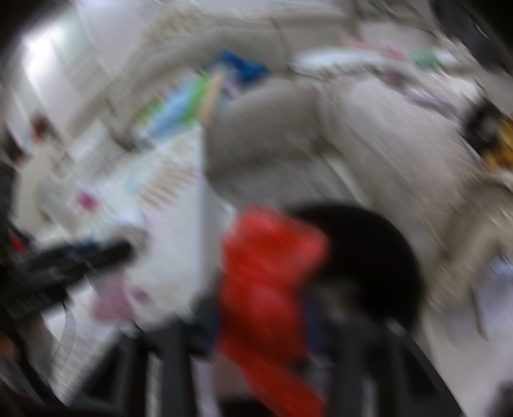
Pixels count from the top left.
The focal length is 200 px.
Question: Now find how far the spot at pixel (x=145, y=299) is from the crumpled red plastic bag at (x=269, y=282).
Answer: About 180 millimeters

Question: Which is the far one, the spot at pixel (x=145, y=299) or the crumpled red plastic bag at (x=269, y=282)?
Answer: The spot at pixel (x=145, y=299)

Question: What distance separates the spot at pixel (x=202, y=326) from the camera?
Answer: About 72 millimeters

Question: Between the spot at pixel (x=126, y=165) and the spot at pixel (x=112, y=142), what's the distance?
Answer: About 609 millimeters

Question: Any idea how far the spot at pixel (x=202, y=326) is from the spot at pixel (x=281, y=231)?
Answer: About 60 millimeters

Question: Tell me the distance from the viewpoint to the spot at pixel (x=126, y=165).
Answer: About 480 millimeters

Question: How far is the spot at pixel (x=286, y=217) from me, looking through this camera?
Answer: About 109 millimeters

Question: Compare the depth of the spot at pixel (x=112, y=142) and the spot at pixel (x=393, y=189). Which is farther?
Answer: The spot at pixel (x=112, y=142)

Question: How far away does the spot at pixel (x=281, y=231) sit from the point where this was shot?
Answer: About 103 millimeters

